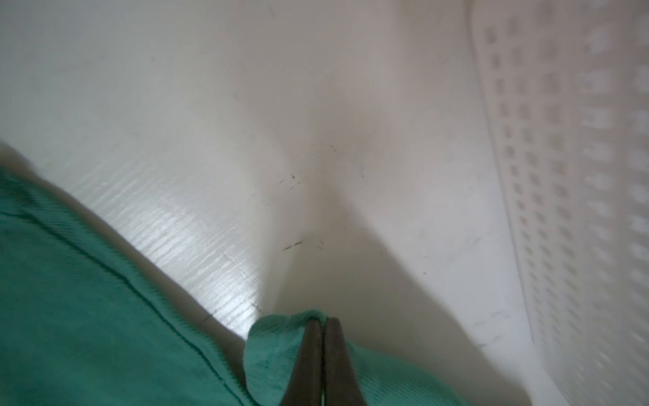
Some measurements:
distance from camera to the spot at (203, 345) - 13 centimetres.
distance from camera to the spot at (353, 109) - 12 centimetres.
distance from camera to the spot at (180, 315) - 13 centimetres.
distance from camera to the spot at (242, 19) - 10 centimetres.
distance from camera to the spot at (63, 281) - 11 centimetres.
